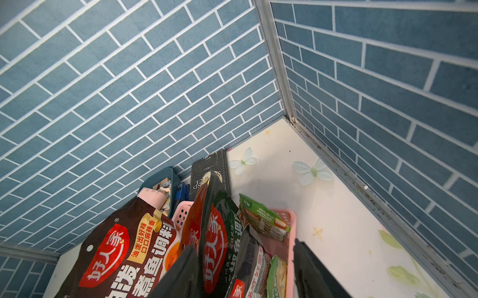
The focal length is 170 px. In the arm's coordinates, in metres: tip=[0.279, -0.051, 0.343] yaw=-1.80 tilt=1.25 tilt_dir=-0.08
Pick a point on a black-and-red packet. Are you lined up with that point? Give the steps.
Black-and-red packet: at (217, 245)
Spot straight below the gripper: below the picture
Gap right in the picture: about -0.096 m
Gap up in the picture: about 0.047 m
Picture right, in the arm's axes = (cos(yaw), sin(yaw)) = (cos(-1.80), sin(-1.80)) = (-0.227, -0.974)
Picture up, in the arm's axes = (-sin(yaw), cos(yaw)) = (0.974, -0.227)
Move = gap right * picture right + gap up * picture up = -0.096 * (-0.227, -0.974) + 0.047 * (0.974, -0.227) = (0.068, 0.083) m
New position = tip + move = (0.279, -0.051) + (0.068, 0.083) = (0.347, 0.032) m
Length of the move = sqrt(0.068^2 + 0.083^2) = 0.107 m
Lined up (within 0.02 m)? 0.107 >= 0.02, so no
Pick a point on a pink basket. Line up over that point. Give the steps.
Pink basket: at (291, 232)
Spot straight below the gripper: below the picture
Gap right in the picture: about -0.005 m
Gap up in the picture: about 0.092 m
Picture right, in the arm's axes = (cos(yaw), sin(yaw)) = (cos(-1.80), sin(-1.80)) = (-0.227, -0.974)
Picture up, in the arm's axes = (-sin(yaw), cos(yaw)) = (0.974, -0.227)
Move = gap right * picture right + gap up * picture up = -0.005 * (-0.227, -0.974) + 0.092 * (0.974, -0.227) = (0.091, -0.016) m
New position = tip + move = (0.279, -0.051) + (0.091, -0.016) = (0.370, -0.067) m
Length of the move = sqrt(0.091^2 + (-0.016)^2) = 0.092 m
Lined up before the move (within 0.02 m)? 0.092 >= 0.02, so no
